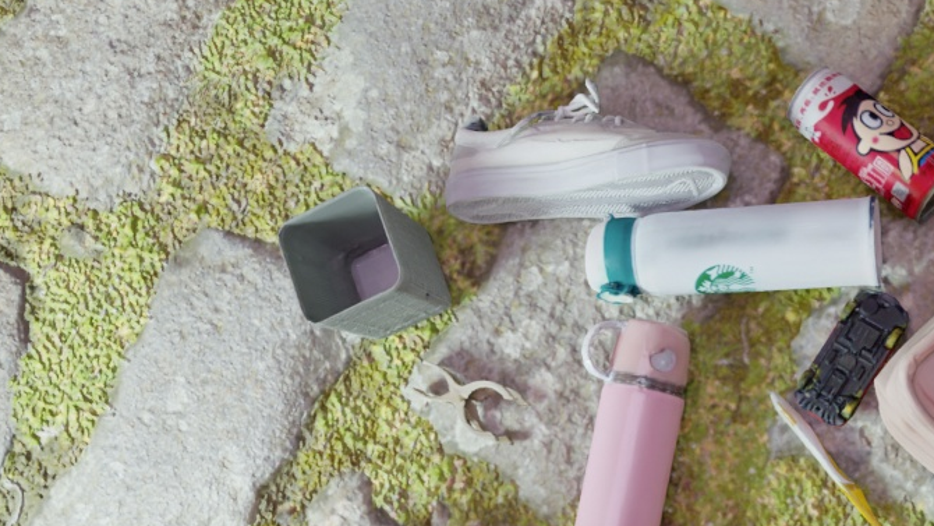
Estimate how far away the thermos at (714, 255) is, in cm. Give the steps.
Edge pixels: (585, 259), (880, 242)
Physical size across the line of sight ≈ 22.6 cm
Apparent size = √((880 - 585)² + (259 - 242)²) = 295 px
Focal length ≈ 1280 px
Depth = focal length · physical size / apparent size = 1280 · 22.6 / 295 = 98.1 cm
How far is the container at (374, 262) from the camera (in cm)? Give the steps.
Edge pixels: (333, 198), (393, 334)
Physical size across the line of sight ≈ 12.1 cm
Apparent size = √((393 - 333)² + (334 - 198)²) = 149 px
Depth = focal length · physical size / apparent size = 1280 · 12.1 / 149 = 103.9 cm
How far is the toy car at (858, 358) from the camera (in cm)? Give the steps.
Edge pixels: (893, 296), (816, 416)
Physical size across the line of sight ≈ 10.8 cm
Apparent size = √((893 - 816)² + (416 - 296)²) = 143 px
Depth = focal length · physical size / apparent size = 1280 · 10.8 / 143 = 96.7 cm
